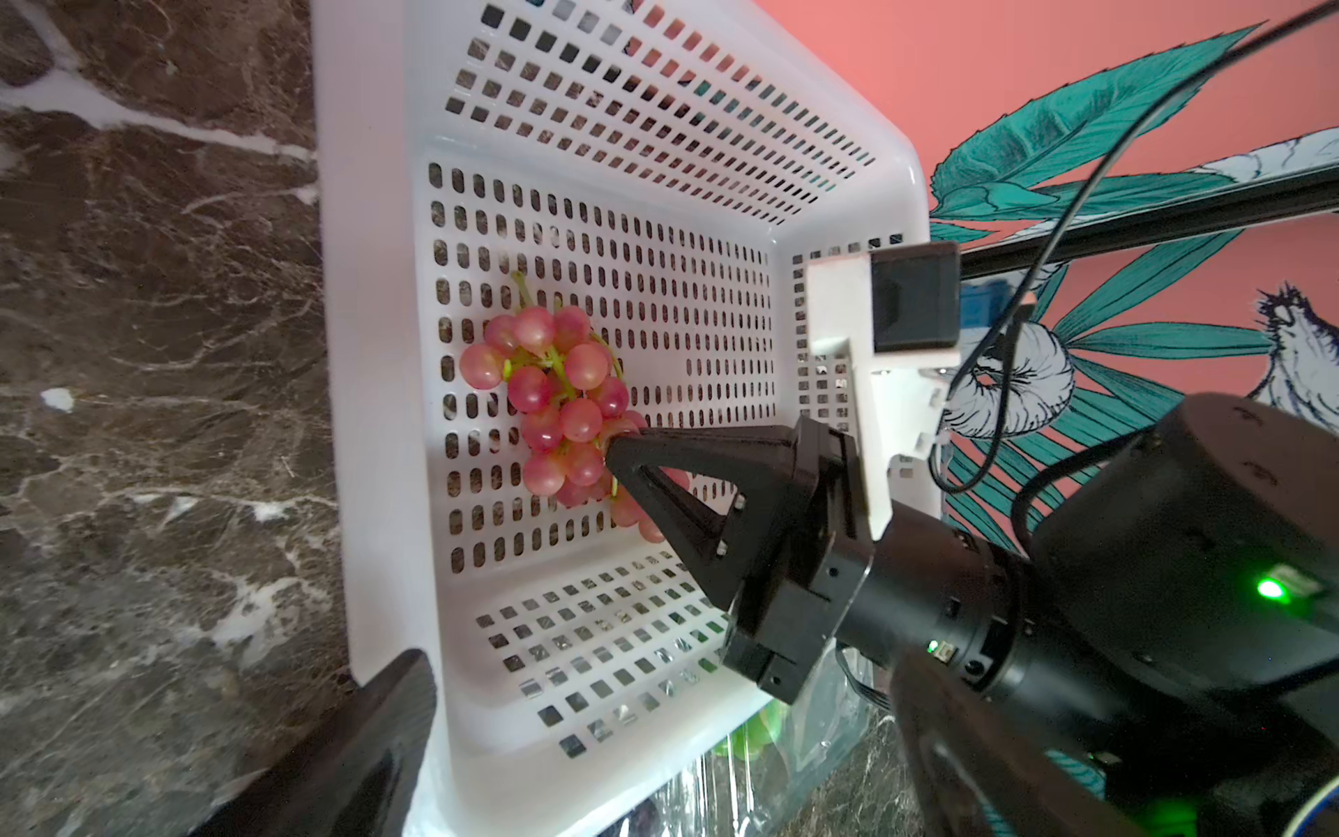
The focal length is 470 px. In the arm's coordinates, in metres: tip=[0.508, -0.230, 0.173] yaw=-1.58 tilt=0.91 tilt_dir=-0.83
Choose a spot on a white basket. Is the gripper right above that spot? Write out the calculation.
White basket: pixel (476, 568)
Spot straight below the gripper: (422, 557)
Offset right in the picture ≈ 0.022 m
Offset up in the picture ≈ -0.007 m
Picture right, in the arm's axes = (cos(yaw), sin(yaw)) = (cos(-1.58), sin(-1.58)) = (-0.009, -1.000)
Picture up, in the arm's axes = (-sin(yaw), cos(yaw)) = (1.000, -0.009)
Move = offset right × picture right + offset up × picture up = 0.022 × (-0.009, -1.000) + (-0.007) × (1.000, -0.009) = (-0.007, -0.022) m
New position = tip + move = (0.508, -0.230) + (-0.007, -0.022) = (0.501, -0.252) m
Distance to move = √((-0.007)² + (-0.022)²) = 0.023 m
Lined up (within 0.02 m)? 0.023 ≥ 0.02, so no
